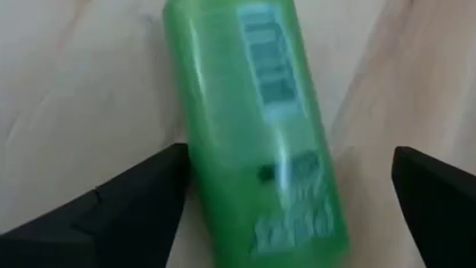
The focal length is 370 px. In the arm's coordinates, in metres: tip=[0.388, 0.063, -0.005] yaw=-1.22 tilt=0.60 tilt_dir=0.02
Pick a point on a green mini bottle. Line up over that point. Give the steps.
Green mini bottle: at (260, 153)
Where the gripper would land: (291, 161)
Offset right in the image ~ -0.014 m
Offset up in the image ~ 0.001 m
Image right, in the arm's axes = (cos(yaw), sin(yaw)) = (cos(-1.22), sin(-1.22)) = (0.344, -0.939)
Image up, in the arm's axes = (-sin(yaw), cos(yaw)) = (0.939, 0.344)
Move = offset right * image right + offset up * image up = -0.014 * (0.344, -0.939) + 0.001 * (0.939, 0.344) = (-0.004, 0.013) m
Goal = tip + move = (0.388, 0.063) + (-0.004, 0.013) = (0.384, 0.076) m
Distance to move = sqrt((-0.004)**2 + 0.013**2) = 0.014 m
Lined up to begin with (within 0.02 m)? 0.014 < 0.02, so yes
